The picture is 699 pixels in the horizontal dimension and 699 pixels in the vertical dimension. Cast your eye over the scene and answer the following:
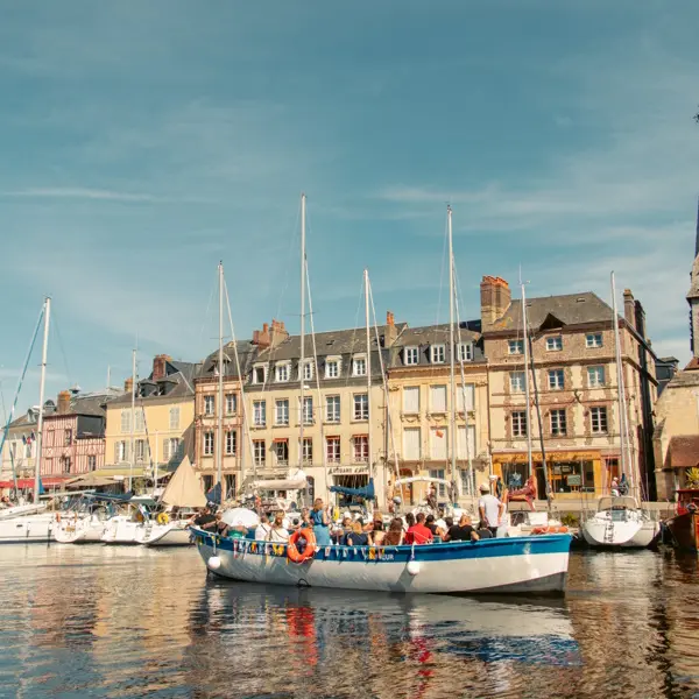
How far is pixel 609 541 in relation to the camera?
33969mm

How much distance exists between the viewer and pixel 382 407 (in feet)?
184

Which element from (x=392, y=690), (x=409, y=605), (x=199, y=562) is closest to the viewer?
(x=392, y=690)

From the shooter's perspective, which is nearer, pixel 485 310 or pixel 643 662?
pixel 643 662

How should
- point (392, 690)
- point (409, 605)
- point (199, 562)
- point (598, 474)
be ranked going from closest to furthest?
point (392, 690) < point (409, 605) < point (199, 562) < point (598, 474)

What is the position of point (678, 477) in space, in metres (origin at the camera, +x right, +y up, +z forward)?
(19.45, -7.54, 49.44)

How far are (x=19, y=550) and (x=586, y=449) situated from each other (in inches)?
1259

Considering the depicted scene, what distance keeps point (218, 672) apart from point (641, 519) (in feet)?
86.8

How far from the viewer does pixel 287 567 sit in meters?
22.3

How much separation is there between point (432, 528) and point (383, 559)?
6.02ft

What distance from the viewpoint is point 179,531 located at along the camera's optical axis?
136ft

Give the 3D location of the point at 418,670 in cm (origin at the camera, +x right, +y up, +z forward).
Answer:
(105, -487, 1269)

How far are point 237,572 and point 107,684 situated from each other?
12.2m

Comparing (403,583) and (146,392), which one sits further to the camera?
(146,392)

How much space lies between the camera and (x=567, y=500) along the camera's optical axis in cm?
4972

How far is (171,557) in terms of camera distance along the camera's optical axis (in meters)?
34.8

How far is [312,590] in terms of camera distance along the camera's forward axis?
2184 centimetres

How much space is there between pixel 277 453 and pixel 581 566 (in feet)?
110

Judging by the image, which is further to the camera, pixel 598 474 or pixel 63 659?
pixel 598 474

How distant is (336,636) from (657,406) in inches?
1629

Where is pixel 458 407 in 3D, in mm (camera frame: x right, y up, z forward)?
(7061, -3738, 54219)

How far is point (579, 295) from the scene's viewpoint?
177 ft

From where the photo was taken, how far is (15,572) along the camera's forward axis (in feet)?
93.2
